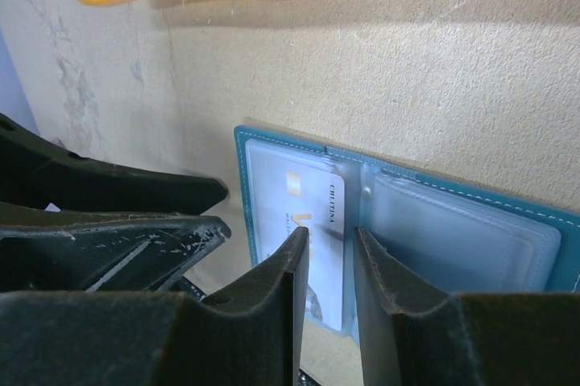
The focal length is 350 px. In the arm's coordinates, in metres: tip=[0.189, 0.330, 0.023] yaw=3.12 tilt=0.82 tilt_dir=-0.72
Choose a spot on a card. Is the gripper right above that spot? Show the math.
Card: pixel (296, 185)
Where the gripper would land: (337, 230)
Gap right in the picture ≈ -0.023 m
Gap up in the picture ≈ 0.015 m
Picture right, in the arm's axes = (cos(yaw), sin(yaw)) = (cos(3.12), sin(3.12)) = (-1.000, 0.022)
Picture up, in the arm's axes = (-sin(yaw), cos(yaw)) = (-0.022, -1.000)
Move = gap right * picture right + gap up * picture up = -0.023 * (-1.000, 0.022) + 0.015 * (-0.022, -1.000) = (0.023, -0.016) m
Target = tip + move = (0.189, 0.330) + (0.023, -0.016) = (0.212, 0.314) m
Distance to move = sqrt(0.023^2 + (-0.016)^2) = 0.028 m
Lined up (within 0.02 m)? 0.028 >= 0.02, so no
